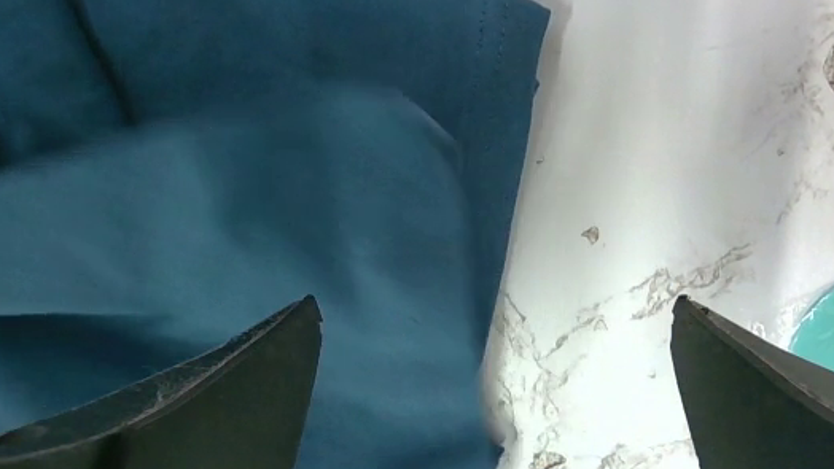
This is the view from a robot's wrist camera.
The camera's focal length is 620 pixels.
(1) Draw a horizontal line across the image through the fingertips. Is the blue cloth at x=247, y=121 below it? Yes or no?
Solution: No.
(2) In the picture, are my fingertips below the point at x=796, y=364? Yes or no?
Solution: No.
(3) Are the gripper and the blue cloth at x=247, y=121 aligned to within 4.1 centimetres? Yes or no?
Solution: no
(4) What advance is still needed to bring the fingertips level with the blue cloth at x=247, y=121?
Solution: 8.0 centimetres or so.
